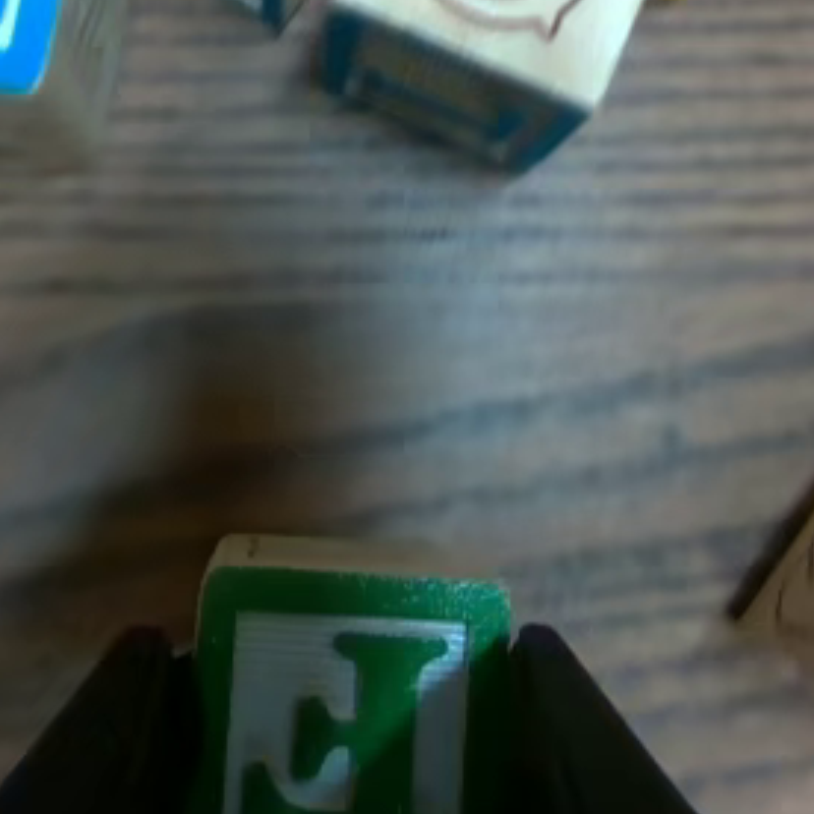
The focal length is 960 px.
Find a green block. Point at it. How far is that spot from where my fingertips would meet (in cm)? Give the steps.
Where the fingertips would meet: pixel (302, 682), depth ~ 9.5 cm
Green block: pixel (352, 647), depth ~ 8.2 cm
Ahead = object depth - fingertip depth = 8.2 - 9.5 = -1.3 cm
Right of the fingertips ~ 0.4 cm
Down from the fingertips ~ -0.8 cm
Straight-line distance = sqrt(ahead**2 + right**2 + down**2) = sqrt((-1.3)**2 + 0.4**2 + (-0.8)**2) = 1.6 cm
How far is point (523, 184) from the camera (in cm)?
12.6
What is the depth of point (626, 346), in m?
0.12
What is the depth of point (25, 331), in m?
0.12
